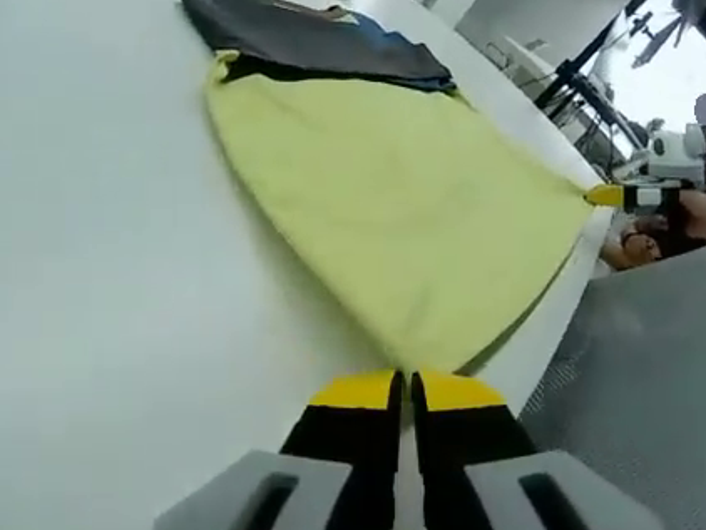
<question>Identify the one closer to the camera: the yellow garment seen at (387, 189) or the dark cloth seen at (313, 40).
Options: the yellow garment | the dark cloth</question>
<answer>the yellow garment</answer>
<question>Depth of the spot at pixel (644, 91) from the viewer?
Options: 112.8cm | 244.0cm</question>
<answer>244.0cm</answer>
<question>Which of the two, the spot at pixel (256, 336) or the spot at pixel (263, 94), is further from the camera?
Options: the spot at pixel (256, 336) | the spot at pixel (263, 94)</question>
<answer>the spot at pixel (263, 94)</answer>
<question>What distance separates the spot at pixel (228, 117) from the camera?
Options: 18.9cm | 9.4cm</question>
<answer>18.9cm</answer>
